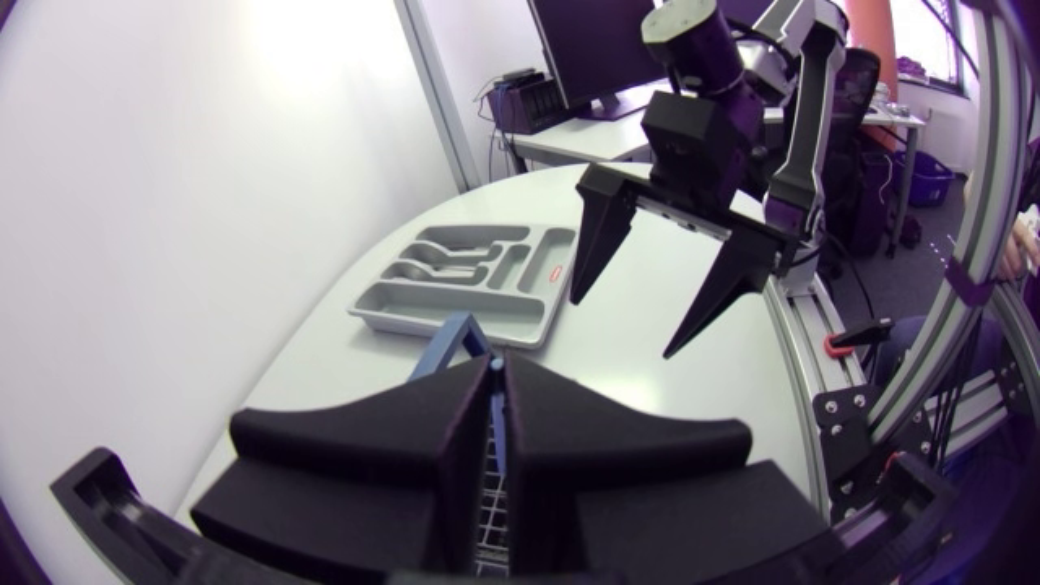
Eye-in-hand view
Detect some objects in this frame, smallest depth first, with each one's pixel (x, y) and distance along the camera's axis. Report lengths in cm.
white desk: [613, 343], 46.6 cm
gray cutlery tray: [514, 280], 57.7 cm
black computer monitor: [593, 49], 118.4 cm
white desk: [574, 140], 122.4 cm

